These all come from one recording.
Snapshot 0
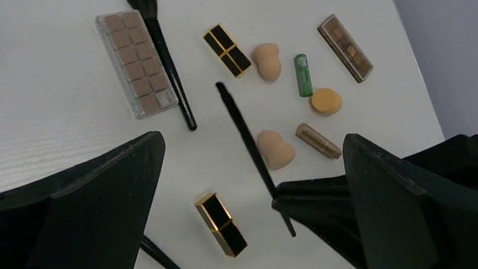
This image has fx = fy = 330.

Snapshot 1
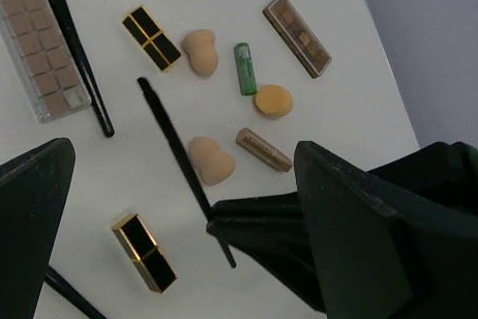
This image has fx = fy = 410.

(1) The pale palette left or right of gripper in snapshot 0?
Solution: left
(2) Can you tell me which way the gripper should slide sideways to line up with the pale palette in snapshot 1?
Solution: left
